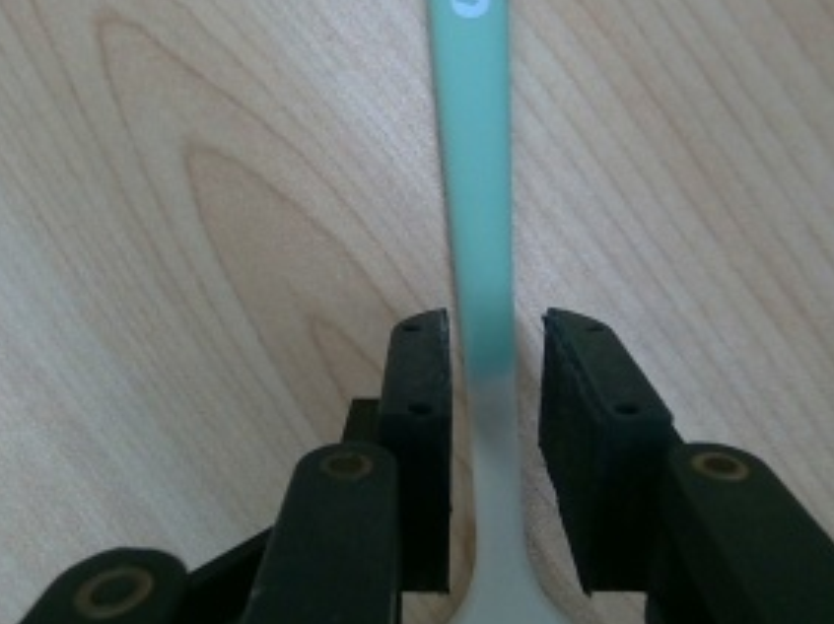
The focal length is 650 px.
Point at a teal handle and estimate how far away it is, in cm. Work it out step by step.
Position in the image: (477, 226)
Opposite edges: (445, 173), (510, 171)
Size in pixels = sqrt((510 - 445)**2 + (173 - 171)**2) = 65 px
True size ~ 1.2 cm
Depth = focal length * true size / size in pixels = 650 * 1.2 / 65 = 12.0 cm
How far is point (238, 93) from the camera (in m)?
0.119
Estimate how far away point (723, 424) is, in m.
0.127
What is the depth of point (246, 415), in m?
0.121
